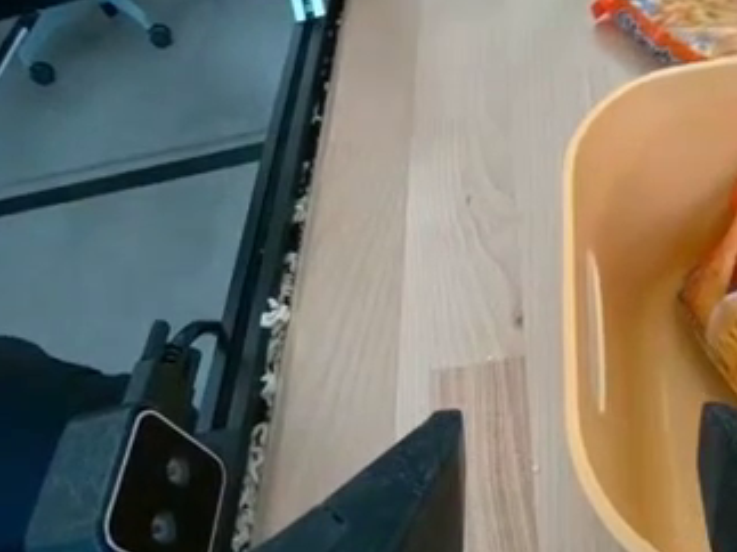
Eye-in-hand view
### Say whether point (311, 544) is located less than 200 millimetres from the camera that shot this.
yes

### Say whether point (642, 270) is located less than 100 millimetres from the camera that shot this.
no

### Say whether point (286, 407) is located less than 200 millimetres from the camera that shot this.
no

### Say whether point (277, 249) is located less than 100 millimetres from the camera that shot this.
no

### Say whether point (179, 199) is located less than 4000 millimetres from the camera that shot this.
yes

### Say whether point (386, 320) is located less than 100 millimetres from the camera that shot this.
no

